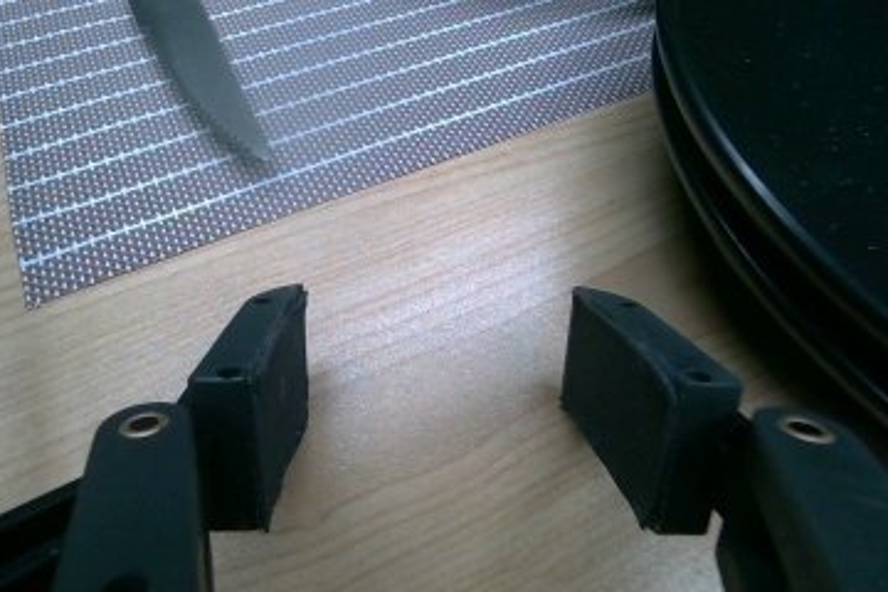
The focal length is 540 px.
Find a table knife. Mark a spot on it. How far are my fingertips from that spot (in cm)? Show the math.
Where the fingertips would meet: at (434, 307), depth ≈ 11.2 cm
Table knife: at (198, 75), depth ≈ 15.3 cm
Ahead = object depth − fingertip depth = 15.3 − 11.2 = 4.1 cm
Right of the fingertips ≈ -6.4 cm
Down from the fingertips ≈ -6.6 cm
Distance = √(ahead² + right² + down²) = √(4.1² + (-6.4)² + (-6.6)²) = 10.1 cm
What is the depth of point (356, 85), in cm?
15.5
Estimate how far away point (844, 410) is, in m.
0.101
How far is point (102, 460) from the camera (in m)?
0.058
